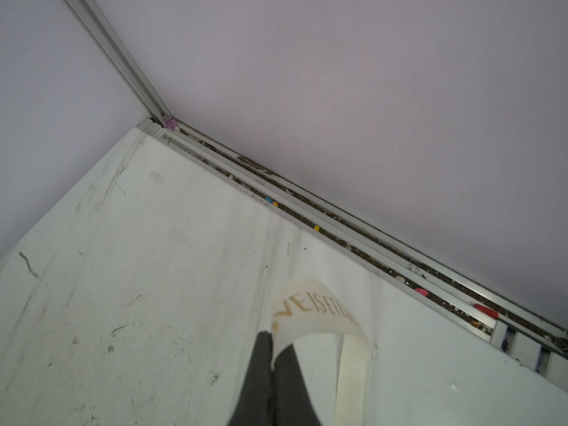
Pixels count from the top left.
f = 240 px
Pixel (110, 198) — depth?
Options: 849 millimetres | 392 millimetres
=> 392 millimetres
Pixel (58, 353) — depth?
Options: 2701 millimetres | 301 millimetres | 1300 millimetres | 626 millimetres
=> 301 millimetres
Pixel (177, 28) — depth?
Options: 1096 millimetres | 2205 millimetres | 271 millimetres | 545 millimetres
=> 271 millimetres
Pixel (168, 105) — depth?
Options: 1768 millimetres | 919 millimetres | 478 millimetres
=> 478 millimetres
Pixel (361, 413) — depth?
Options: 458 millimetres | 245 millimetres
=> 245 millimetres
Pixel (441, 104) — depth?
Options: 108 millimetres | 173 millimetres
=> 173 millimetres
